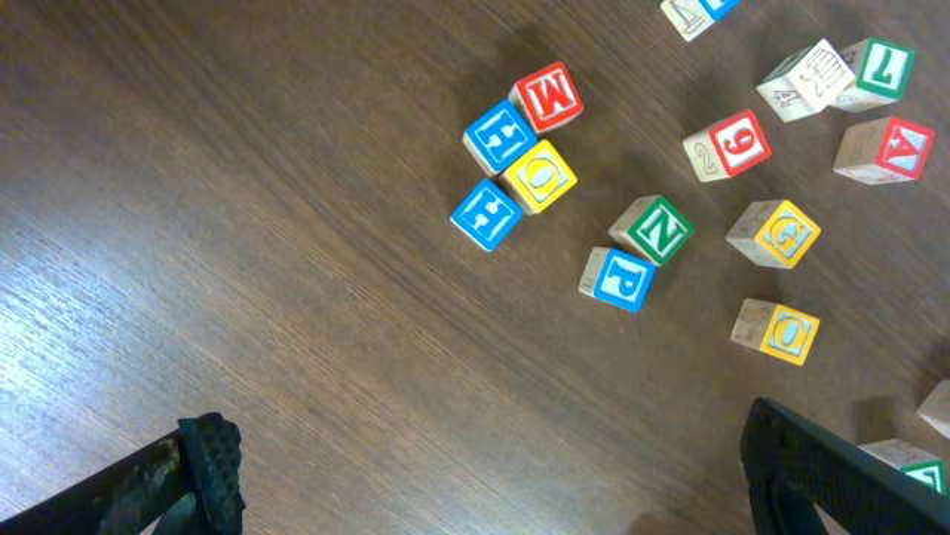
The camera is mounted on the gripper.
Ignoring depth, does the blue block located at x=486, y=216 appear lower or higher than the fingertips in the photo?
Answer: higher
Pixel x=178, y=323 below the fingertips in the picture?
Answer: no
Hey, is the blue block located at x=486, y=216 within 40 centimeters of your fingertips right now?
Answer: yes
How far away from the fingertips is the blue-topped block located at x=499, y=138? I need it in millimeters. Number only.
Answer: 204
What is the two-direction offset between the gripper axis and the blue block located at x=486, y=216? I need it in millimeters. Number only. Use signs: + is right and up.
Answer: [6, -21]
